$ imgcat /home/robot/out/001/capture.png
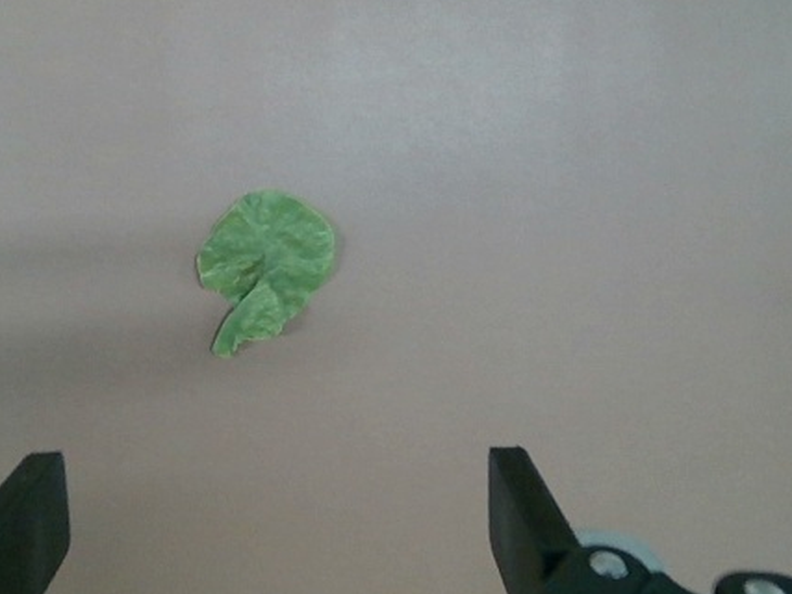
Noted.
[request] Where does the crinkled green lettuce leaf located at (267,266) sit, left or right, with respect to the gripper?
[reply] Left
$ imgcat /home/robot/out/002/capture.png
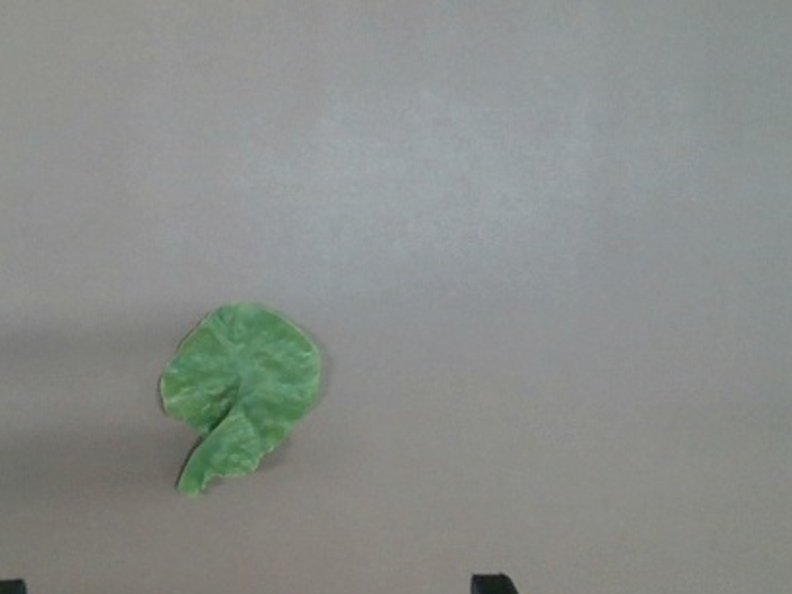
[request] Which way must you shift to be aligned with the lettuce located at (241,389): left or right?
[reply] Left
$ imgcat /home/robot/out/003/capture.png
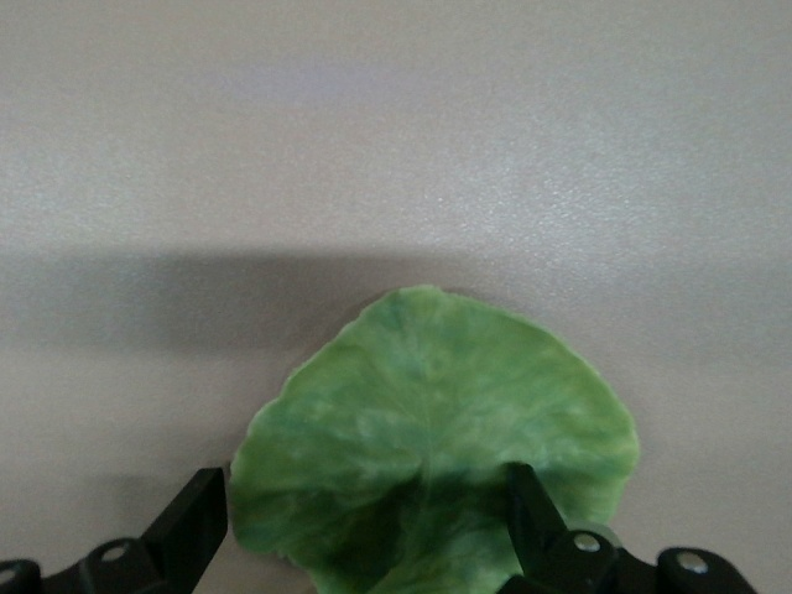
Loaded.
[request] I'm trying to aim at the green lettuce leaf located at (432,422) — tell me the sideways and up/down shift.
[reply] 0.8 in to the right; 1.2 in up
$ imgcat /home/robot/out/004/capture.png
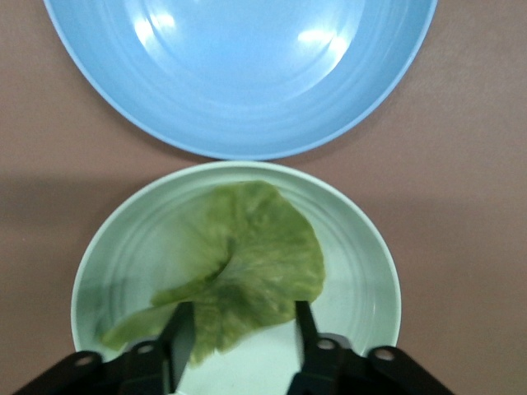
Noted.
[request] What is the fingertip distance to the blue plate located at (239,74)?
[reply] 5.3 in
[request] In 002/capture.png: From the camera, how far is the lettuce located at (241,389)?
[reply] 21.4 in
